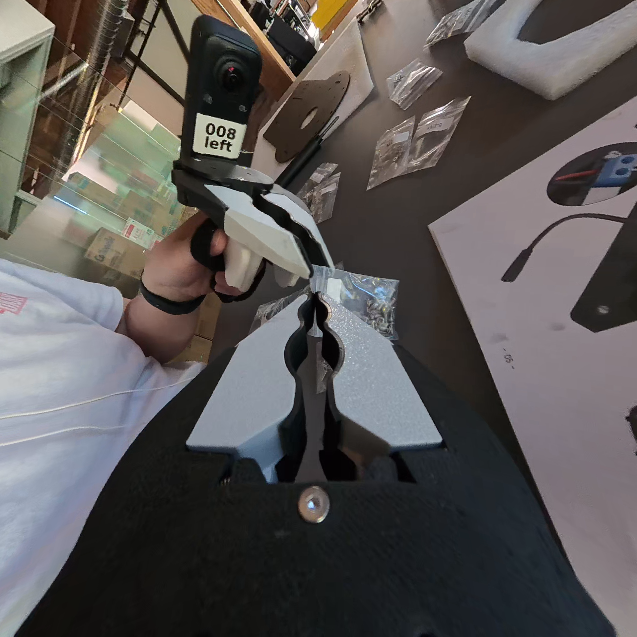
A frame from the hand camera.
the point at column 471, row 422 camera distance	6.9 centimeters.
depth at the point at column 33, row 155	344.8 centimeters.
range the point at column 495, row 187 to the point at column 33, row 155	540.7 centimeters.
